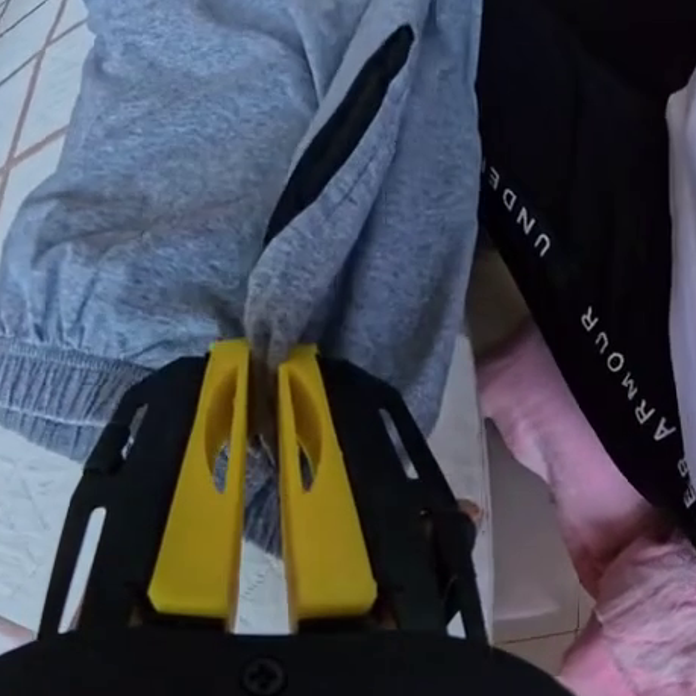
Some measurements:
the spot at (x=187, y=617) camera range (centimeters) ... 6
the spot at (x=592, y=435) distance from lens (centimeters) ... 37
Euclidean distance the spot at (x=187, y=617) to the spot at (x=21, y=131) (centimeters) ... 49
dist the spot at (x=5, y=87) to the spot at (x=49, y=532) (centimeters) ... 55
